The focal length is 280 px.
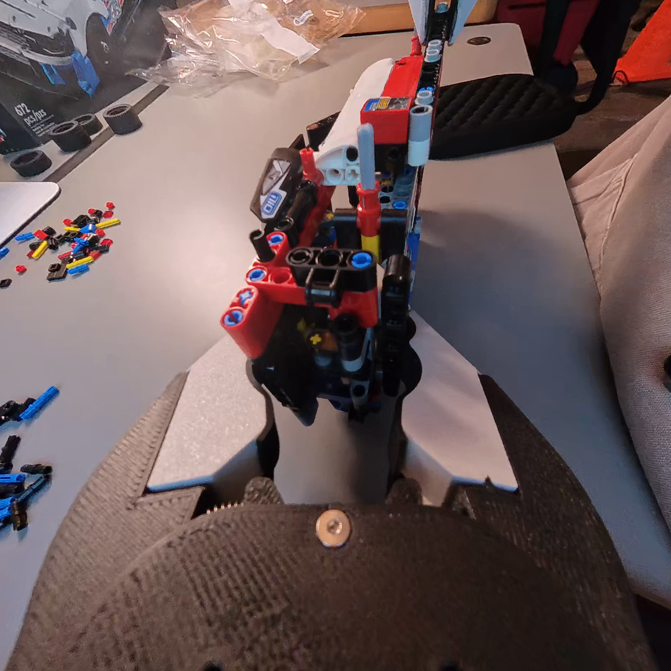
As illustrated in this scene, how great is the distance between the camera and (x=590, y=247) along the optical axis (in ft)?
0.703

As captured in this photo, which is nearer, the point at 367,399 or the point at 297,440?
the point at 367,399

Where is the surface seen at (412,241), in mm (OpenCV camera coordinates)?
(40, -50, 149)

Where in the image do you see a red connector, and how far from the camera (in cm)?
(368, 211), 9.1 cm

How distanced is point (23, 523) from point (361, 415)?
0.198 m

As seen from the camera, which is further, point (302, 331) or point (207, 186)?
point (207, 186)

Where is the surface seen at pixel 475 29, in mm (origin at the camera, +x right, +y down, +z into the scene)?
(238, -520, 478)

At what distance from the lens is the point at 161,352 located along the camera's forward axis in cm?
20.8

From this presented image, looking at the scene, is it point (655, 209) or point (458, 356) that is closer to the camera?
point (458, 356)

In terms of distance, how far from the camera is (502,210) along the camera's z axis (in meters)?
0.247

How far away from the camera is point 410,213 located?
4.26 inches

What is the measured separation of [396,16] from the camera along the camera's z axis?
50.1 centimetres

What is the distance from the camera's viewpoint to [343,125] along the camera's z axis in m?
0.111

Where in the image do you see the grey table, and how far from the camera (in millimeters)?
(145, 319), 227 millimeters

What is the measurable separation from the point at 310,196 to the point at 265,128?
1.186 feet

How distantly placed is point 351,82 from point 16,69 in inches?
18.25

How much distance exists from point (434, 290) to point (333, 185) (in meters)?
0.125

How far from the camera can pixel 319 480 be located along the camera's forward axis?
153 mm

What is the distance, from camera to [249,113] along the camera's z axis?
0.408 m
